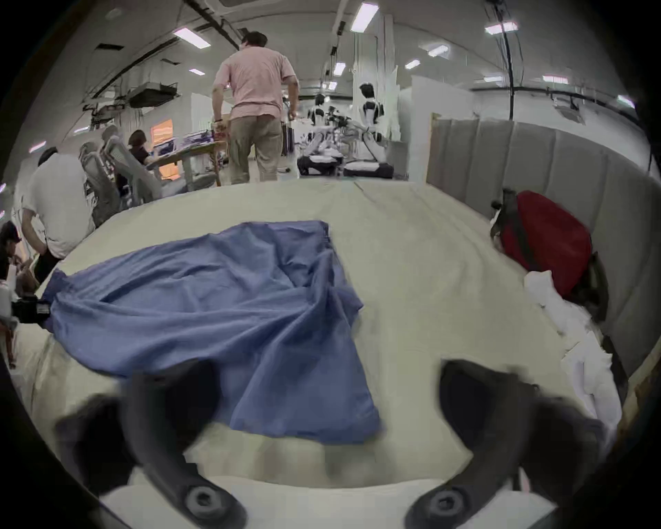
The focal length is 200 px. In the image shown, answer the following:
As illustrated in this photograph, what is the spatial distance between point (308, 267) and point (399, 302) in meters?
0.129

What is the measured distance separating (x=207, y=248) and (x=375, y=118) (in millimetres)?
2743

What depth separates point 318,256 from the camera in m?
0.285

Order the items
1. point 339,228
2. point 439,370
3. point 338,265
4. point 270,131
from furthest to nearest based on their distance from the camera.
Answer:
1. point 270,131
2. point 339,228
3. point 338,265
4. point 439,370

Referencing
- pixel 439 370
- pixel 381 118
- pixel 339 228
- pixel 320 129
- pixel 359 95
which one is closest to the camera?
pixel 439 370

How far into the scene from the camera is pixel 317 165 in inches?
122.91

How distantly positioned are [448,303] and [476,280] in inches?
3.63

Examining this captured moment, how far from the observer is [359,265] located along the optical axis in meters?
0.298

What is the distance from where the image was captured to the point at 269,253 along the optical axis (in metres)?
0.276

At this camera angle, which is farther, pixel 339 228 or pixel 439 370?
pixel 339 228

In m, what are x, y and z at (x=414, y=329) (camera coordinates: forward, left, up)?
(0.200, -0.095, -0.073)

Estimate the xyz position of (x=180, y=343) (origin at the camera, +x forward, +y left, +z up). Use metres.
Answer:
(0.160, 0.161, -0.085)

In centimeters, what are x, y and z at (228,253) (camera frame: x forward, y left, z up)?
(29.8, 17.0, 1.8)

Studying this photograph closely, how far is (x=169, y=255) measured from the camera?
0.305m

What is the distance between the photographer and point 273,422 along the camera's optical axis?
11.9 cm

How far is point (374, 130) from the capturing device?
2.229 meters

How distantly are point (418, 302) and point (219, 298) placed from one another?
0.259 m

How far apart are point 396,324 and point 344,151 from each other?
3.955 metres

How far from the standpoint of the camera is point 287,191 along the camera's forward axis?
0.658 metres

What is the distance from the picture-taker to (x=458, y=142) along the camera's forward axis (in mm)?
552

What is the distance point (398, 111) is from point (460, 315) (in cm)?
368.3

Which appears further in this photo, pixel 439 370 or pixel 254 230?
pixel 254 230
